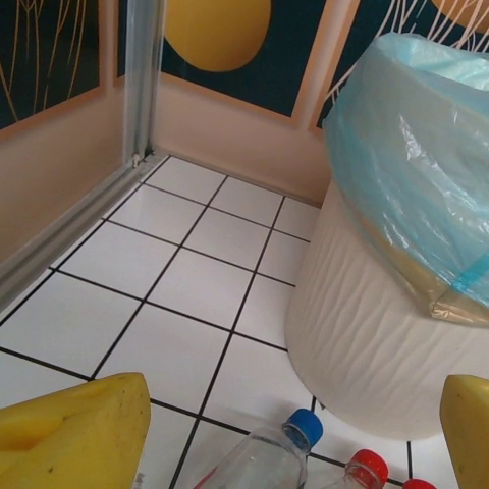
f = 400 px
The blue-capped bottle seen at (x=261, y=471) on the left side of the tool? yes
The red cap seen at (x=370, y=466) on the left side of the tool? no
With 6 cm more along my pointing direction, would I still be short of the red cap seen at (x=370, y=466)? yes
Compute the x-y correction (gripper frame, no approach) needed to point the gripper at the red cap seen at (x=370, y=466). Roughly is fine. right by 0.06 m, down by 0.23 m
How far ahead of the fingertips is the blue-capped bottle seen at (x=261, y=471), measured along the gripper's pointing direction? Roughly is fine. 0.14 m
